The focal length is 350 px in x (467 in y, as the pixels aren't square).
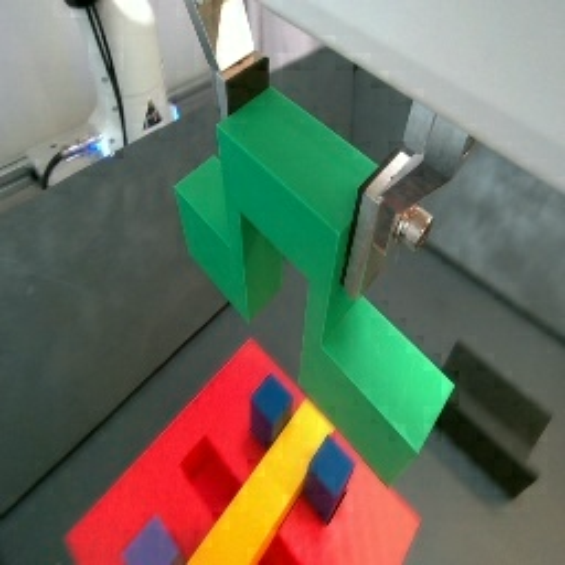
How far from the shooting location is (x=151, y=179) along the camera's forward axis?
0.454m

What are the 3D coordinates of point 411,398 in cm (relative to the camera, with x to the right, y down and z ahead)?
(5.9, 3.7, 15.1)

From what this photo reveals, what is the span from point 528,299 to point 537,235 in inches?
2.99

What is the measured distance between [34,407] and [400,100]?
670mm

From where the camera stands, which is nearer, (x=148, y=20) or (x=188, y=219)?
(x=188, y=219)

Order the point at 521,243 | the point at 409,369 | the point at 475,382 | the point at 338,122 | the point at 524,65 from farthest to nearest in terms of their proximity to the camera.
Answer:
the point at 338,122, the point at 521,243, the point at 475,382, the point at 409,369, the point at 524,65

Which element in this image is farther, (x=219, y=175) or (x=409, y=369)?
(x=219, y=175)

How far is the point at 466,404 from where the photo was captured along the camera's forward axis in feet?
1.460

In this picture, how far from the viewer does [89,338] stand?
1.335ft

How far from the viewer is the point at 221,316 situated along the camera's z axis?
0.512 m

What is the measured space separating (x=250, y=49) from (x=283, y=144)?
1.46 inches

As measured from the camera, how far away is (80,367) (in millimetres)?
400

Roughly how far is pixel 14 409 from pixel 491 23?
1.497 ft

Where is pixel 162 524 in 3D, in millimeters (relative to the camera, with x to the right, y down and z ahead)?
(-87, 137, 263)

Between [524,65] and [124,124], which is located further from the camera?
[124,124]

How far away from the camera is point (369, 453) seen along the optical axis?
0.171 meters

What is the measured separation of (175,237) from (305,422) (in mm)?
261

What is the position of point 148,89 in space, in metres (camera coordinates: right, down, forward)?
(-0.200, -0.231, 0.541)

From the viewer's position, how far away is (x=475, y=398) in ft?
1.467

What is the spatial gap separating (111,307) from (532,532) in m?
0.517

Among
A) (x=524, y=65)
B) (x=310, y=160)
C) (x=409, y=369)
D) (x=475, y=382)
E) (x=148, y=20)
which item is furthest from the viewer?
(x=148, y=20)

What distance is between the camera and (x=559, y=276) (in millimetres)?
516

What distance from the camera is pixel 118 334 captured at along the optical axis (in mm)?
426
